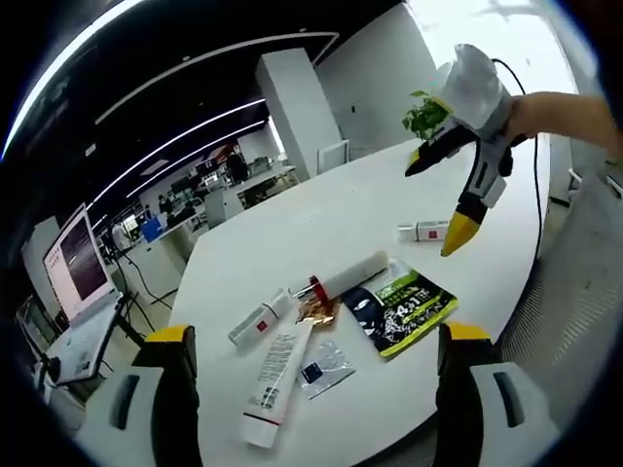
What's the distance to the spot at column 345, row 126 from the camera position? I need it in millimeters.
Around 3455 mm.
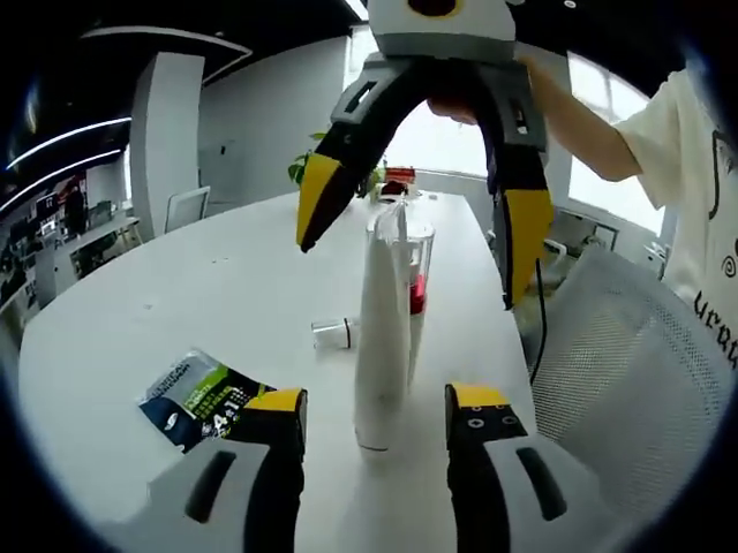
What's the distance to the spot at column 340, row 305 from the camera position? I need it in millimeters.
Around 356 mm.
